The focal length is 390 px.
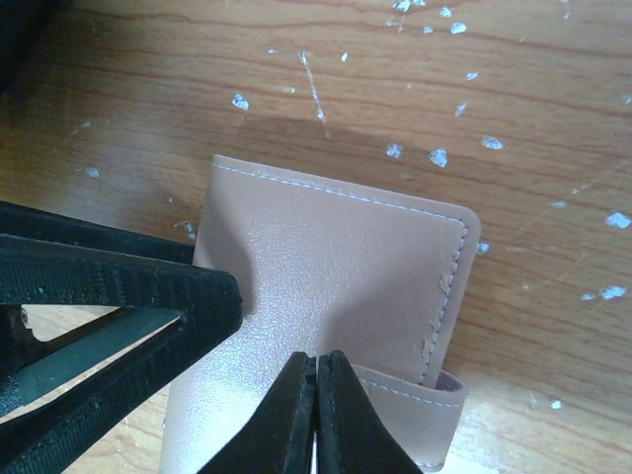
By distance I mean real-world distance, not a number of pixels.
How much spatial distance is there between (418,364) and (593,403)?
0.047m

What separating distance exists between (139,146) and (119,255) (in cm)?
6.7

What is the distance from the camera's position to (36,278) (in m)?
0.072

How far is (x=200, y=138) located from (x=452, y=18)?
0.084 meters

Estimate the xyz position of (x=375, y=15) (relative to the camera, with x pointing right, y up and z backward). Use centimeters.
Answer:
(1.7, 6.2, -10.7)

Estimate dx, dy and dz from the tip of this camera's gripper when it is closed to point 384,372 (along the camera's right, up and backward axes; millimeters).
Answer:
(16, -2, -1)

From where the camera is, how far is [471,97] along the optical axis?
0.101 metres

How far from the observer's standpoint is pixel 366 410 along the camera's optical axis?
0.062 m

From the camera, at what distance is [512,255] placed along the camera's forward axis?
10.1cm

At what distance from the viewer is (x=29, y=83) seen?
155 millimetres

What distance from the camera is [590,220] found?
0.094 meters

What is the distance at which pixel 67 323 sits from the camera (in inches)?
6.38

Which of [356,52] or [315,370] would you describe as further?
[356,52]

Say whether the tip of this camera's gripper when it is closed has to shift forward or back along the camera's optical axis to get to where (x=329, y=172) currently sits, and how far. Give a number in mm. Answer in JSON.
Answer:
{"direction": "forward", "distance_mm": 20}

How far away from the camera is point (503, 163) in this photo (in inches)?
3.93

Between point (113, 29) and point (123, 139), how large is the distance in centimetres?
4.0

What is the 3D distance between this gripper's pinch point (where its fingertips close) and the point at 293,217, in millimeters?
38

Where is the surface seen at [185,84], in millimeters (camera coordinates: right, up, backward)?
(-44, 51, -130)

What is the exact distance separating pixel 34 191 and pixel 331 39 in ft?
0.448

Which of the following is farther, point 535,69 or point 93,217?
point 93,217

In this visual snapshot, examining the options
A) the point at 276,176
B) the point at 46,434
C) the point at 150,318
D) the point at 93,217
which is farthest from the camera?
the point at 93,217

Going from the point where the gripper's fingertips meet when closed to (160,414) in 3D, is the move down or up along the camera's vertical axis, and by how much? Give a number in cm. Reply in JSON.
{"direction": "down", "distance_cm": 3.6}

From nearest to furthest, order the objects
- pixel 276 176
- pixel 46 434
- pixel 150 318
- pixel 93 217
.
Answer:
pixel 46 434
pixel 276 176
pixel 150 318
pixel 93 217

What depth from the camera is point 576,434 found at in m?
0.100

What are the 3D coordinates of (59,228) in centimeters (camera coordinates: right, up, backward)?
(-7.3, 0.2, -10.9)

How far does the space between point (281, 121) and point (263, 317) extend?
0.059 metres

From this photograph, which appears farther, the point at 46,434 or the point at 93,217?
the point at 93,217
